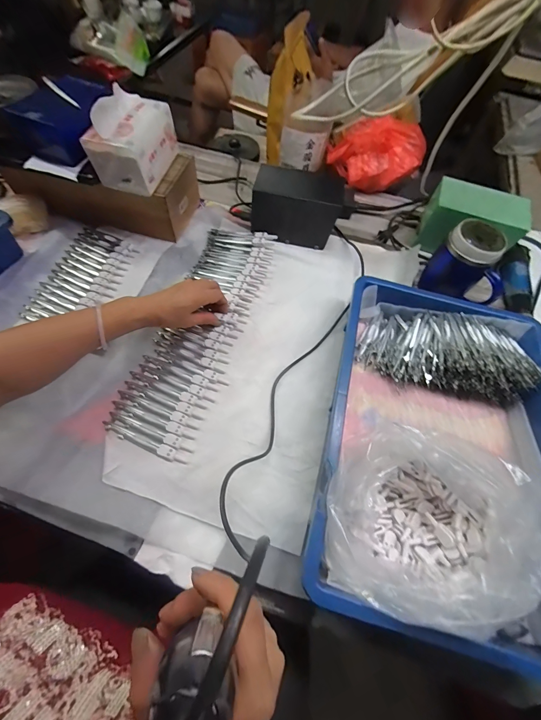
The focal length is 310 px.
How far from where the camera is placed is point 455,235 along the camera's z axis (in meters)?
0.504

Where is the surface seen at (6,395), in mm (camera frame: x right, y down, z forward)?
(-302, 41, 345)

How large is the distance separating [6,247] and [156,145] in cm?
31.6

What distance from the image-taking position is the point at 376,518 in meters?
0.359

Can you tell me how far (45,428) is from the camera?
16.15 inches

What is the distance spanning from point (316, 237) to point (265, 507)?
0.496 metres

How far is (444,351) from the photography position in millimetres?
464

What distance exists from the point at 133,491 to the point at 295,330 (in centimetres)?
33.6

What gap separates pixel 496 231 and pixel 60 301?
0.731 metres

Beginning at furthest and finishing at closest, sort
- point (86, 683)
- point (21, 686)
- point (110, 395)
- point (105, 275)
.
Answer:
point (105, 275) → point (110, 395) → point (86, 683) → point (21, 686)

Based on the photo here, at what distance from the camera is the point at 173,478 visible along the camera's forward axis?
0.394m

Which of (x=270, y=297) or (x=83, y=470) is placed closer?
(x=83, y=470)

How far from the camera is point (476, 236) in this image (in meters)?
0.490

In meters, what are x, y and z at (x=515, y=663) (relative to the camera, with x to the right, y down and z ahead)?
(0.225, 0.280, 0.291)

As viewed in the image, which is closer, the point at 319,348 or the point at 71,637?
the point at 71,637

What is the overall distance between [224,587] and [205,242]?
1.857ft

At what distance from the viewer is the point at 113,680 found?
9.92 inches

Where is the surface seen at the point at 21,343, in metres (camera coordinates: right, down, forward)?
(-0.285, -0.019, 0.345)

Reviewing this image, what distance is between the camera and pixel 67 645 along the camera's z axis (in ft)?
0.844

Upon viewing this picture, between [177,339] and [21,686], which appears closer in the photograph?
[21,686]

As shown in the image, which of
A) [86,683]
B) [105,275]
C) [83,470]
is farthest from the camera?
[105,275]

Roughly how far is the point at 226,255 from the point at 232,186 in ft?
0.797

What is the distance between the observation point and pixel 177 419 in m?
0.428
